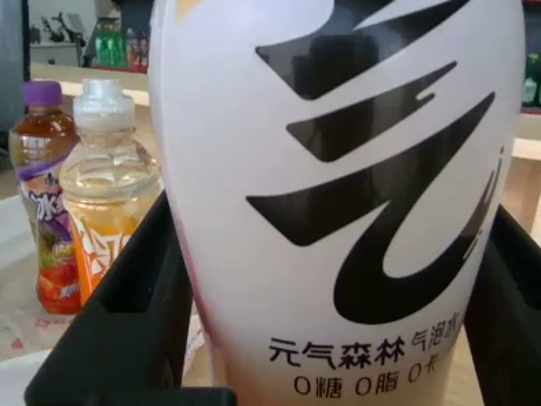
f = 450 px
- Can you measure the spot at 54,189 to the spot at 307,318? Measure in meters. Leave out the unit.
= 0.367
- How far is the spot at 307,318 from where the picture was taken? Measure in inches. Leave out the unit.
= 3.0
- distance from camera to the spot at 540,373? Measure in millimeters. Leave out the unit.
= 67
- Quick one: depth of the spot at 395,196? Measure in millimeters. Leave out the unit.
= 66
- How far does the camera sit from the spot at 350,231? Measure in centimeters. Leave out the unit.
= 6.8
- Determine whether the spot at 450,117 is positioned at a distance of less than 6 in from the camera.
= yes
